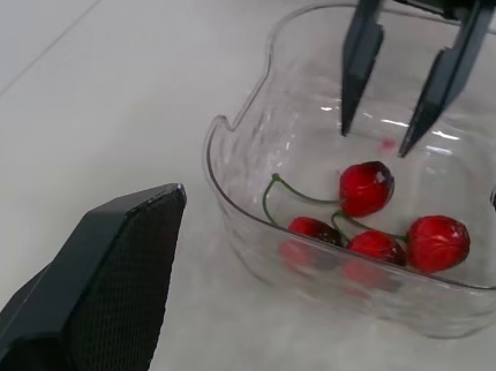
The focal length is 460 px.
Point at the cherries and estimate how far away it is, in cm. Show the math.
Position in the image: (367, 187)
Edge pixels: (339, 189), (392, 189)
Apparent span = 392 − 339 = 53 px
True span ≈ 2.8 cm
Depth = focal length × true span / apparent span = 460 × 2.8 / 53 = 24.3 cm
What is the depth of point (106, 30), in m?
0.353
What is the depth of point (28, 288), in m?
0.061
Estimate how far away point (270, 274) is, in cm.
22.6
